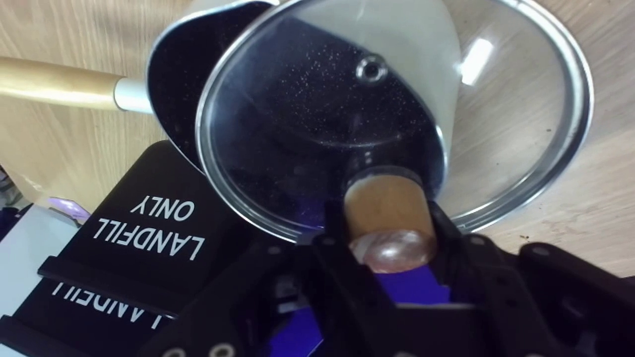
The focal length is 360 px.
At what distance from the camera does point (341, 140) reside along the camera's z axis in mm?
166

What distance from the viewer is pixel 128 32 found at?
0.292 meters

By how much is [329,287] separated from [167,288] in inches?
7.81

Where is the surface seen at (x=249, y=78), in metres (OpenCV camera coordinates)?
(-0.028, -0.041, 0.149)

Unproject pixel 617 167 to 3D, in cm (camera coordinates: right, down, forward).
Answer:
(19.2, -0.8, 23.4)

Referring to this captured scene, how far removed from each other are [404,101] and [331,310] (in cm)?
8.8

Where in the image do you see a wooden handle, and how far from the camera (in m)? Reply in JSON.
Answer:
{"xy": [60, 84], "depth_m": 0.229}

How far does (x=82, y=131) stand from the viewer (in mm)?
449

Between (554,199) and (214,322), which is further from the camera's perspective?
(554,199)

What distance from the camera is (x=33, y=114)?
45.5 centimetres

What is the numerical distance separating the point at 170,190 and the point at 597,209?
1.129 ft

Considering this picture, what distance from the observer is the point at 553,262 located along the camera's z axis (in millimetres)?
113

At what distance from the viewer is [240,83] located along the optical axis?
150 mm

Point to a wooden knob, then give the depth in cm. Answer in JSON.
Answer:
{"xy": [389, 206], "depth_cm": 14.6}

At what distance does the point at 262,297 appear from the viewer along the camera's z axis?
0.338 feet

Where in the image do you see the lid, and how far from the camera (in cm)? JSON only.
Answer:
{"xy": [521, 123], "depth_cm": 23.1}

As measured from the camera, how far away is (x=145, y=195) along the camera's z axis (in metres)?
0.332

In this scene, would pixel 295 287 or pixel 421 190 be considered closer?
pixel 295 287

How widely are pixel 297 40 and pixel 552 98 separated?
159mm
